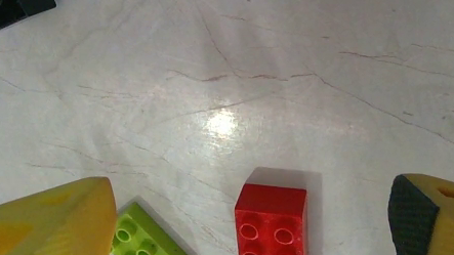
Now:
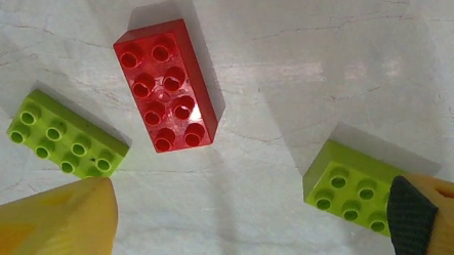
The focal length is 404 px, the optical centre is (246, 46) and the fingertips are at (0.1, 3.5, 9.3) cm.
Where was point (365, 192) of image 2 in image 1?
out of view
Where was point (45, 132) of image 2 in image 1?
[136, 250]
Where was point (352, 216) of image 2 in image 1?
out of view
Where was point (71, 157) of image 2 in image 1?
out of view
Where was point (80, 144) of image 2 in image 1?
out of view
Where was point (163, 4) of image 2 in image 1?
[290, 172]
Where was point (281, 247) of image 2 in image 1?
out of view
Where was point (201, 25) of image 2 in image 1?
[323, 200]
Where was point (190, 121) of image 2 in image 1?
out of view
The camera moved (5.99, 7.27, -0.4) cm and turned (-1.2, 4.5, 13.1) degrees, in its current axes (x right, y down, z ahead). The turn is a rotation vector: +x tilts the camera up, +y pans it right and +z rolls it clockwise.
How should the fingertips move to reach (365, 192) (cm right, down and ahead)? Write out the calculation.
Same point in image 1: out of view, so can't triangulate
Estimated depth ≈ 21.0 cm
Right of the camera = (x - centre x) · depth / focal length = (365 - 246) · 21.0 / 404 = 6.2 cm
Down from the camera = (y - centre y) · depth / focal length = (192 - 46) · 21.0 / 404 = 7.6 cm
From the fingertips = (right, down, depth) - fingertips = (6.2, 7.6, 21.0) - (0.1, 3.5, 9.3) = (6.1, 4.1, 11.7) cm
Between the fingers? no
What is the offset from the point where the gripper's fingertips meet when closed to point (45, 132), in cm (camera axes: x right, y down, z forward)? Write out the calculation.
Same point in image 1: (136, 250)
Lens distortion: small
Without the rotation = (136, 250) rotated by (1.2, -4.5, -13.1) degrees = (152, 267)
Disparity in y = 267 - 132 = 135 px
Pixels from centre = 267 - 46 = 221 px
Depth = (focal length · move down - pixels from centre · move ahead) / disparity = (404 · 7.27 - 221 · (-0.4)) / 135 = (2937.08 - (-88.4)) / 135 = 3025.48 / 135 = 22.4 cm
Right of the camera = (x - centre x) · depth / focal length = (45 - 246) · 22.4 / 404 = -11.1 cm
Down from the camera = (y - centre y) · depth / focal length = (132 - 46) · 22.4 / 404 = 4.8 cm
From the fingertips = (right, down, depth) - fingertips = (-11.1, 4.8, 22.4) - (0.1, 3.5, 9.3) = (-11.2, 1.3, 13.1) cm
Between the fingers? no
